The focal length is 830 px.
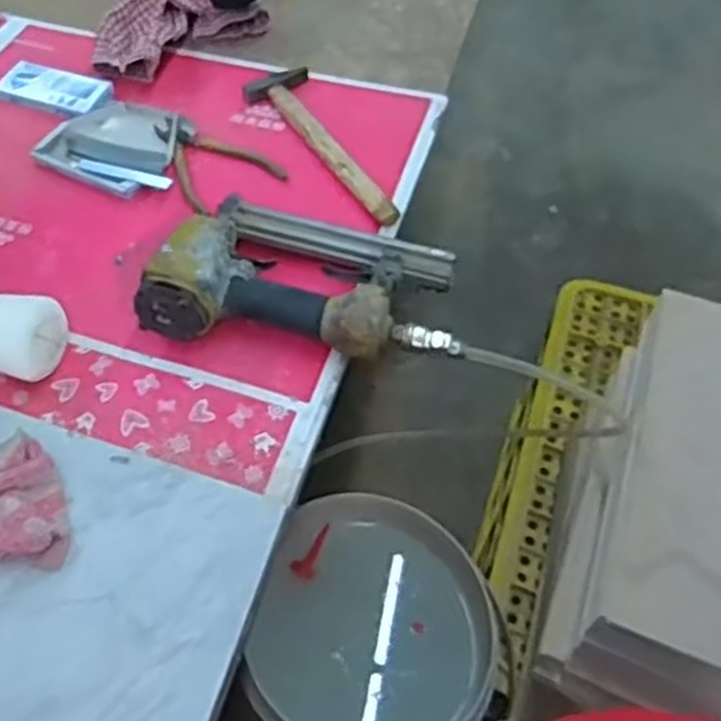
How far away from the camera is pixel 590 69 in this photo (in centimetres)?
210.7

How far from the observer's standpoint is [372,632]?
36.39 inches

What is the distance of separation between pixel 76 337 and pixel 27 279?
93 mm

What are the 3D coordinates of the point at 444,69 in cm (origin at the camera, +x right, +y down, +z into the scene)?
(9.5, -33.0, 92.7)

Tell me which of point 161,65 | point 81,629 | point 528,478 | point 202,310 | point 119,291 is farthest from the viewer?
point 528,478

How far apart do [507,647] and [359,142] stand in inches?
21.22

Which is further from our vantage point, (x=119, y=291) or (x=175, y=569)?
(x=119, y=291)

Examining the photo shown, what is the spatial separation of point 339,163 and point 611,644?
17.88 inches

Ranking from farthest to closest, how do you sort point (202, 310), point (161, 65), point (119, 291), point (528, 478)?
point (528, 478) → point (161, 65) → point (119, 291) → point (202, 310)

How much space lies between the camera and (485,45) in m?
2.06

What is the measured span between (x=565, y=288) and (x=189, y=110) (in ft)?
2.06

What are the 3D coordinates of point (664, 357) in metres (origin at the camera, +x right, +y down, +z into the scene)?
(0.264, -0.007, 0.786)

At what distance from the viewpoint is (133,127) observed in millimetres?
822

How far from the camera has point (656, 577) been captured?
656 millimetres

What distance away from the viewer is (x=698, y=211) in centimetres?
183.1

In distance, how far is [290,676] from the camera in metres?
0.92

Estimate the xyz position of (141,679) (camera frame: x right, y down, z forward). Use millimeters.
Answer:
(-134, 190, 516)

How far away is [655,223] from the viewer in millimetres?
1841

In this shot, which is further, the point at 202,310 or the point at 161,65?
the point at 161,65

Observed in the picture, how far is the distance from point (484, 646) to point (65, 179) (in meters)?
0.62

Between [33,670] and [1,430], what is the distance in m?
0.17

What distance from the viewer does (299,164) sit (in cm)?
80.7

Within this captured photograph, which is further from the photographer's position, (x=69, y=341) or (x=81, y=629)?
(x=69, y=341)
